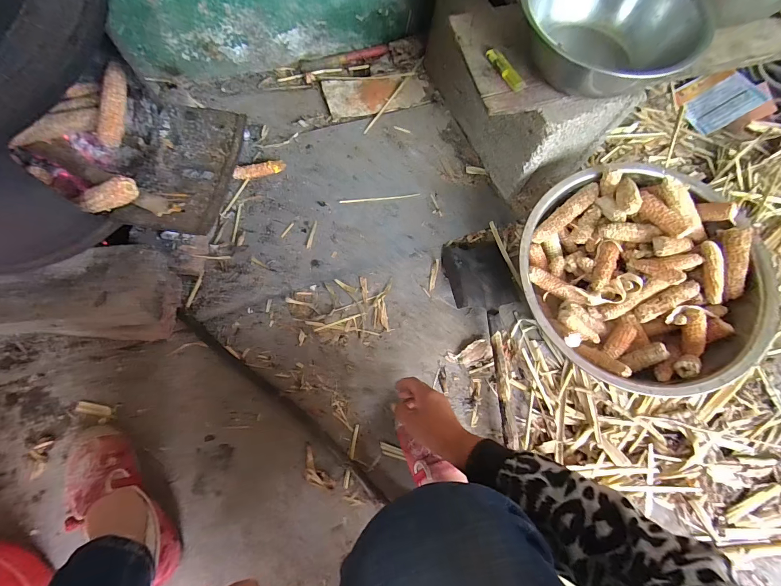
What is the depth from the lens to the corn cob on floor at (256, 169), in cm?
68.6
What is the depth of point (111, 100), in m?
0.49
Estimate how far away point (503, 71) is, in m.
0.49
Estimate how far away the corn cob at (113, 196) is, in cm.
41.9
